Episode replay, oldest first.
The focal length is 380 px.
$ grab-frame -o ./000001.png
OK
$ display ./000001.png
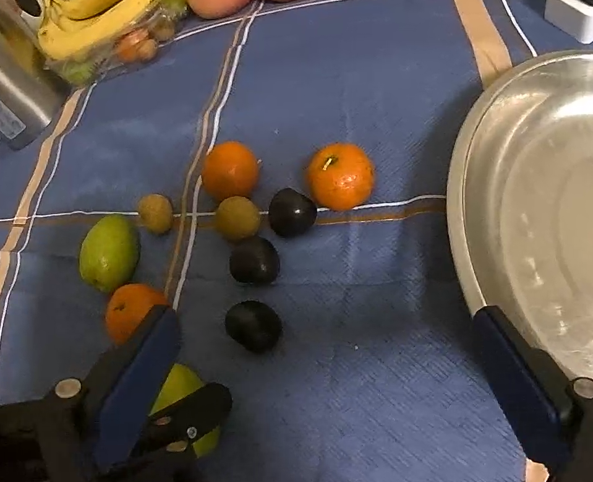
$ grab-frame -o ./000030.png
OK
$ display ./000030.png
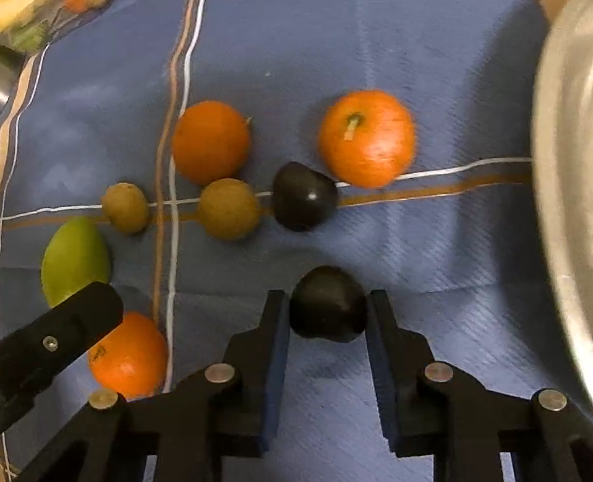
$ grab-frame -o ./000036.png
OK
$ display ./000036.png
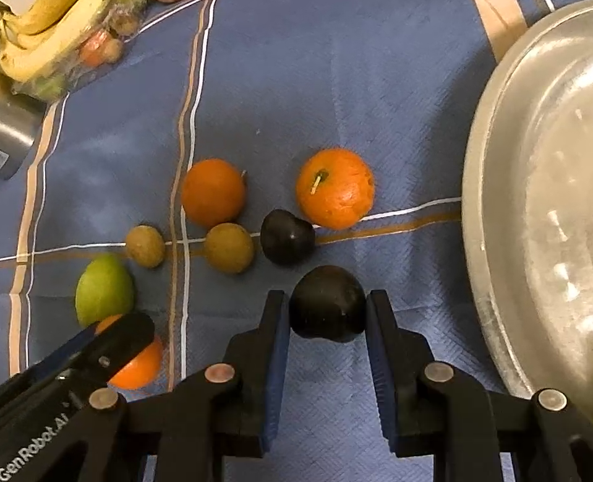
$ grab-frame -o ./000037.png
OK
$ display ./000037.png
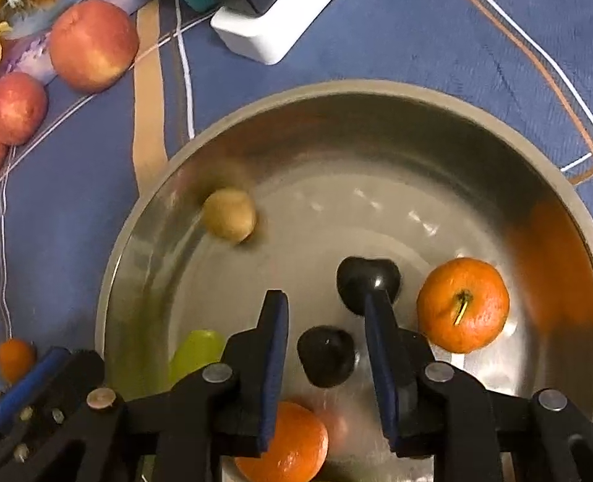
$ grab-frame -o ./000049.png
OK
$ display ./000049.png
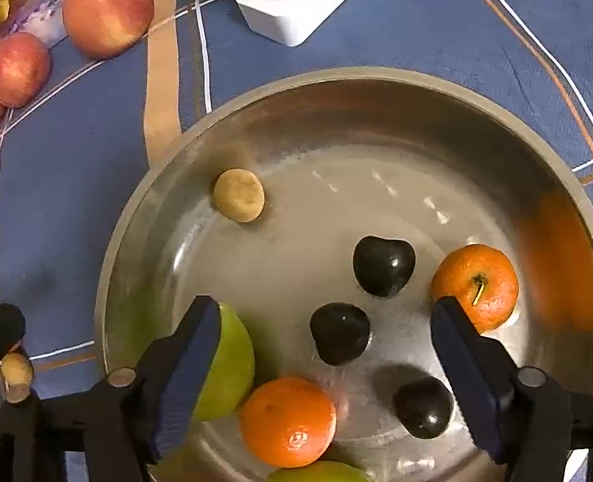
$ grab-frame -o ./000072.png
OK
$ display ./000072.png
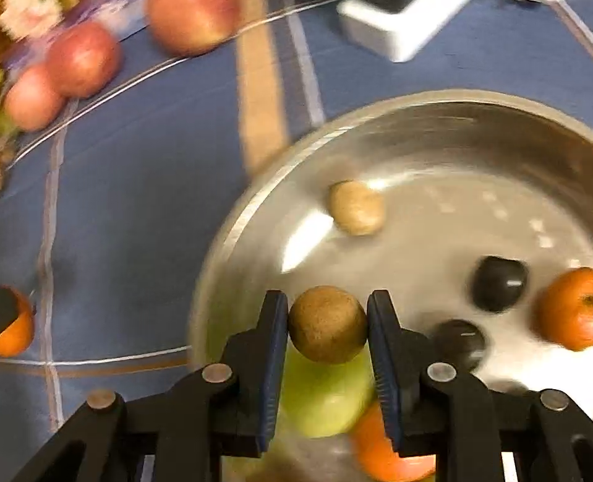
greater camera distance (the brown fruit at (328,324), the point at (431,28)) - The point at (431,28).
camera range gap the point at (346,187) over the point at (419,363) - 9 centimeters.
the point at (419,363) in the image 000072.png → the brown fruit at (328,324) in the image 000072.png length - 3 centimeters.
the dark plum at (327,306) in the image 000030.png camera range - 12 centimeters.
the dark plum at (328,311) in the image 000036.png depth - 12 centimeters.
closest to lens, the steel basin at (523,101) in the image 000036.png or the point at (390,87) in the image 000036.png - The steel basin at (523,101) in the image 000036.png.
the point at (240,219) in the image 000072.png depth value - 18 centimeters.
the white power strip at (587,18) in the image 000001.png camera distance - 18 centimeters.
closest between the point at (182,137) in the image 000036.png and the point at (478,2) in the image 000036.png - The point at (478,2) in the image 000036.png.
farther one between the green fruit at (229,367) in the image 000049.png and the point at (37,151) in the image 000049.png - The point at (37,151) in the image 000049.png.
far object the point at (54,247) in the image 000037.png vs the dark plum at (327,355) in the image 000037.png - The point at (54,247) in the image 000037.png.
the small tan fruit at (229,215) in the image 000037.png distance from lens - 18 centimeters.
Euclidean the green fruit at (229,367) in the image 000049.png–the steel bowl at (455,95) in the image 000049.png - 15 centimeters.
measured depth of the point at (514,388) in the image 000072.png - 14 centimeters.
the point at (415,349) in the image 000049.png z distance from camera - 16 centimeters.
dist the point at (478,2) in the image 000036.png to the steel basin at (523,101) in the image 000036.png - 8 centimeters.
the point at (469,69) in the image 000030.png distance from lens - 14 centimeters.
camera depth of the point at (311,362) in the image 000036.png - 17 centimeters.
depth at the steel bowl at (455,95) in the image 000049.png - 15 centimeters.
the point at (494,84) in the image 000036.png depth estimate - 13 centimeters.
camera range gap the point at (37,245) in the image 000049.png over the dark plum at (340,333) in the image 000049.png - 9 centimeters.
